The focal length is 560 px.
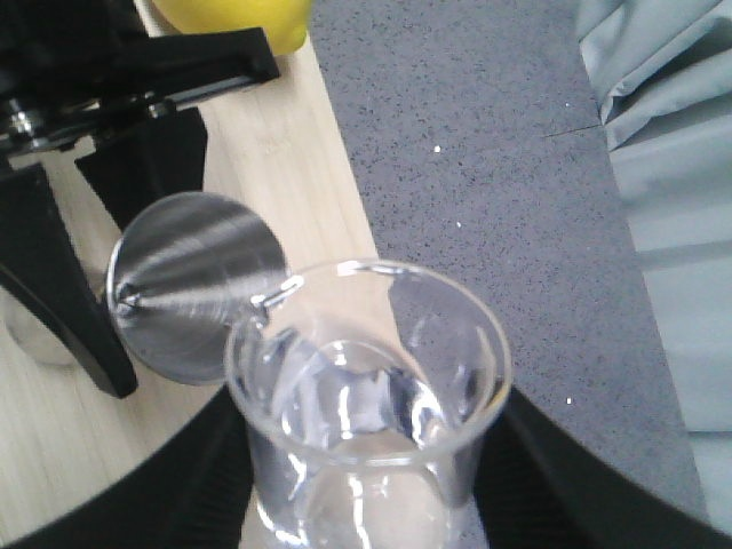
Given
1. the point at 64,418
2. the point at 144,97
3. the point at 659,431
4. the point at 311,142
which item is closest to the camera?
the point at 144,97

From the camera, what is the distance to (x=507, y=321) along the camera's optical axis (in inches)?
16.96

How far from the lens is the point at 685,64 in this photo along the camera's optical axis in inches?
18.81

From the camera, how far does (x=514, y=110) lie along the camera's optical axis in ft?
1.550

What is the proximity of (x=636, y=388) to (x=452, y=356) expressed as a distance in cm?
48.4

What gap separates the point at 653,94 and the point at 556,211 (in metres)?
0.138

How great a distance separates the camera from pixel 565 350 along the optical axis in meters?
0.469

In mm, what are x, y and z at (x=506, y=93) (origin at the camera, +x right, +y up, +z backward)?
(113, 141, -469)

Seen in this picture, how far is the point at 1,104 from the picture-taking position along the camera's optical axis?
13.5 centimetres

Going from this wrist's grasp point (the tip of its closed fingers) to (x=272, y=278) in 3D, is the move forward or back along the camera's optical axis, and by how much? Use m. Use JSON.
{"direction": "forward", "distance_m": 0.031}

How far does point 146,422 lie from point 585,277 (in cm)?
38.7

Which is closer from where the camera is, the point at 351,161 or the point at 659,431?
the point at 351,161

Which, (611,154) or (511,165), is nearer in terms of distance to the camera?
(511,165)

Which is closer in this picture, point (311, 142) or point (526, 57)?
point (311, 142)

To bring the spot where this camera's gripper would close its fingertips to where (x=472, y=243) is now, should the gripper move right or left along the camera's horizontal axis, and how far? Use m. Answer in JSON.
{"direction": "right", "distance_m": 0.076}

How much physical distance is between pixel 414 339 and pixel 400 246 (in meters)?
0.264

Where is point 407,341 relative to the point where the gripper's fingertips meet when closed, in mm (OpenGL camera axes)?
(7, 16, 2)

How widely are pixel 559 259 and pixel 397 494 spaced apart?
416 millimetres

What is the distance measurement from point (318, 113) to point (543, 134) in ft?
0.808

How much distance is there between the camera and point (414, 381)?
0.389ft

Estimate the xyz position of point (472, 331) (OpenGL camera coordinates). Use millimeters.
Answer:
(19, -13, -105)

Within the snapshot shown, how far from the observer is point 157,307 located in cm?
13.7

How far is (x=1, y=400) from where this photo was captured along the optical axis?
22.0 centimetres

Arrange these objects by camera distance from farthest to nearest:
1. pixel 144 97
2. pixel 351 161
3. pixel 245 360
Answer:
pixel 351 161, pixel 144 97, pixel 245 360

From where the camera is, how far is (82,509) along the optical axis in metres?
0.070

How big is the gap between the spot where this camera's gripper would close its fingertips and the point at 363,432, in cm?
0.6

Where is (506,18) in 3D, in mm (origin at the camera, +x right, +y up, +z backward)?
(116, 208, -482)
